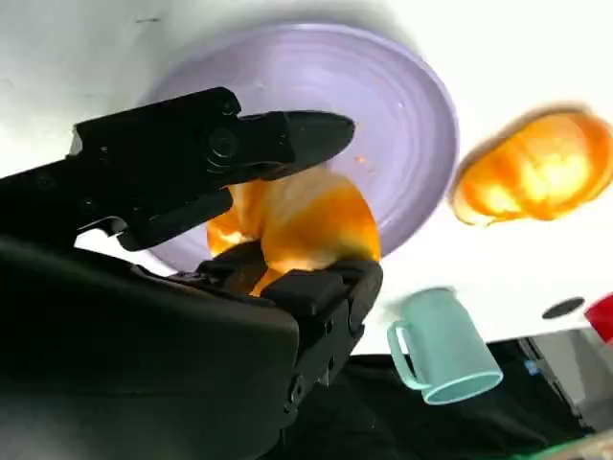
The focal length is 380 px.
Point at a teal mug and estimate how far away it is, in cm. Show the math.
Position in the image: (456, 368)
Edge pixels: (407, 298), (465, 399)
Span in the image = √((465 - 407)² + (399 - 298)²) = 116 px
True span ≈ 11.0 cm
Depth = focal length · true span / span in the image = 380 · 11.0 / 116 = 36.0 cm
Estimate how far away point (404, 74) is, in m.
0.183
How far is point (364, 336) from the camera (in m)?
0.448
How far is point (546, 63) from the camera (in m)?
0.213
